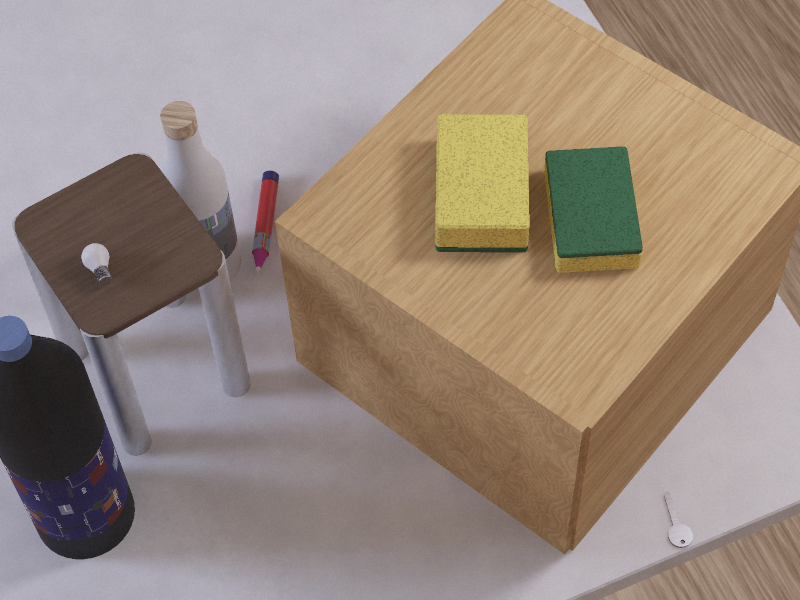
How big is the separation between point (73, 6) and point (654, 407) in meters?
0.805

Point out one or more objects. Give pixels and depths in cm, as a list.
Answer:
- sponge (592, 209): 133.4 cm
- marker (265, 217): 163.0 cm

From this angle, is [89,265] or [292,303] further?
[292,303]

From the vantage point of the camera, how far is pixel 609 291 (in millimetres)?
1325

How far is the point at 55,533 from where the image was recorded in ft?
4.655

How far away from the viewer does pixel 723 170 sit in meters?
1.385

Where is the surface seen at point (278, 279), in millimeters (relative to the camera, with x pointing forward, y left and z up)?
(1611, 117, 20)

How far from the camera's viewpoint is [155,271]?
1.368 meters

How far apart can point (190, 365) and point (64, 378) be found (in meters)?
0.303

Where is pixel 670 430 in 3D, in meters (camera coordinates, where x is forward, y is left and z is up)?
(1.508, -0.244, -0.118)

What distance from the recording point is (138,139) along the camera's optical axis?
170.6 cm

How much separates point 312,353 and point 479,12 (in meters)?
0.472

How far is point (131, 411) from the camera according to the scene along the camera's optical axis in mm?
1449

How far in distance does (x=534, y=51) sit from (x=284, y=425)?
40.5 centimetres

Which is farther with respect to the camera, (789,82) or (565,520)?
(789,82)

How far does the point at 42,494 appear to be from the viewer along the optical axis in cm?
135.2

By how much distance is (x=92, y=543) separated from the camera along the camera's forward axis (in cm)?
144.0
